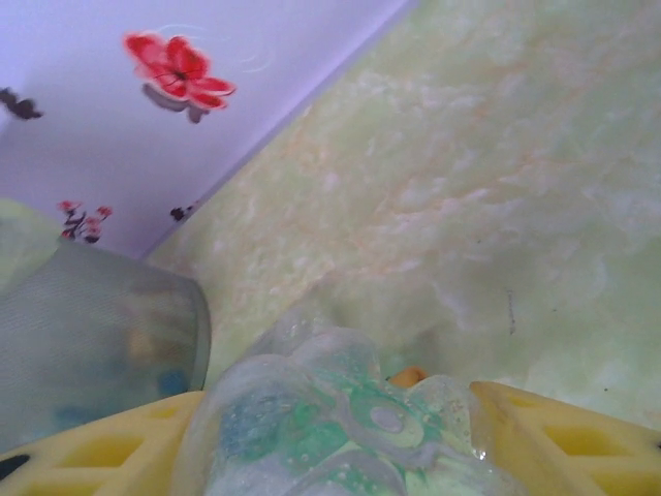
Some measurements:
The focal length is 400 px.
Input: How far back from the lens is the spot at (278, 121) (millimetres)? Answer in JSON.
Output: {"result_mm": 491}
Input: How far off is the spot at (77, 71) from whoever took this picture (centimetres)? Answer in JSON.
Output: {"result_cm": 41.1}
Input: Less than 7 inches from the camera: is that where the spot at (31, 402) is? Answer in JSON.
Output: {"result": false}
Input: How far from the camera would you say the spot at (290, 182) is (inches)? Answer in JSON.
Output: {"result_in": 17.0}
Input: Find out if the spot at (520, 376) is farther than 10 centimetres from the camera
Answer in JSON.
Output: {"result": true}
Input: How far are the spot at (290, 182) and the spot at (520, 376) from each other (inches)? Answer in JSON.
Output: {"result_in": 11.5}
